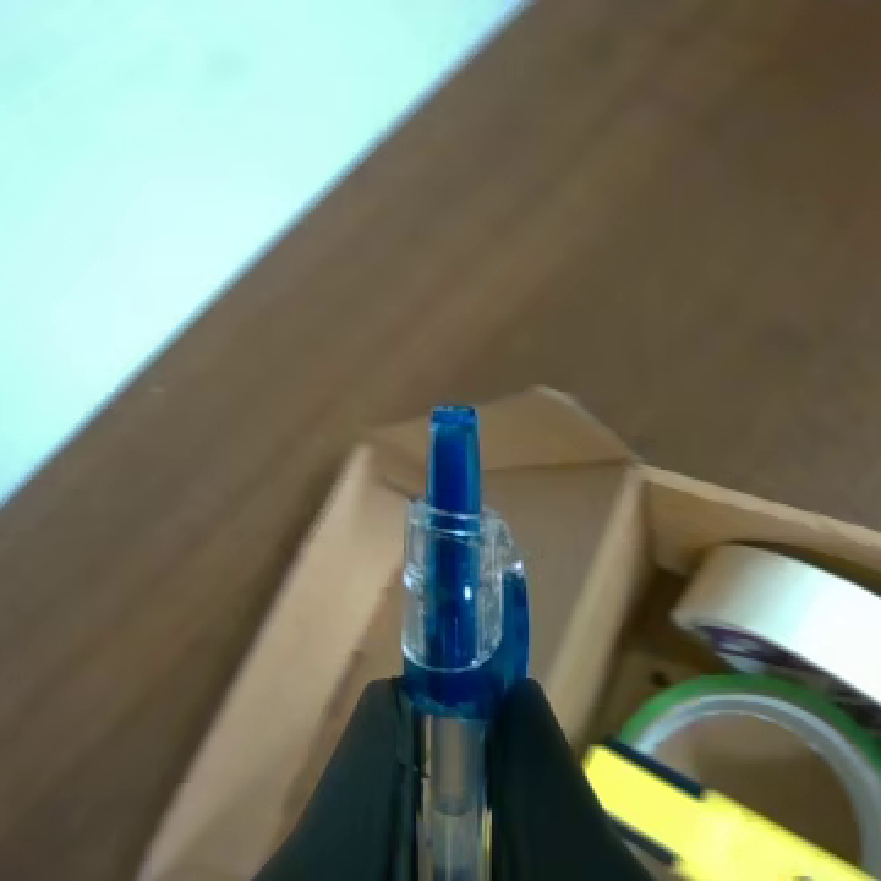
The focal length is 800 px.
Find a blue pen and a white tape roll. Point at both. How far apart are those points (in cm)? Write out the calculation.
Blue pen: at (468, 603), depth ≈ 8.6 cm
White tape roll: at (794, 625), depth ≈ 22.3 cm
Difference across the image ≈ 9.8 cm
Depth difference = 22.3 − 8.6 = 13.7 cm
Straight-line distance = √(difference across the image² + depth difference²) = √(9.8² + 13.7²) = 16.8 cm
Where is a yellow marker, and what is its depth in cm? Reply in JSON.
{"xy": [718, 843], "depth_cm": 21.9}
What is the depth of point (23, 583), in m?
0.409
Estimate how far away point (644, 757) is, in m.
0.240
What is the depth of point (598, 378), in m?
0.374
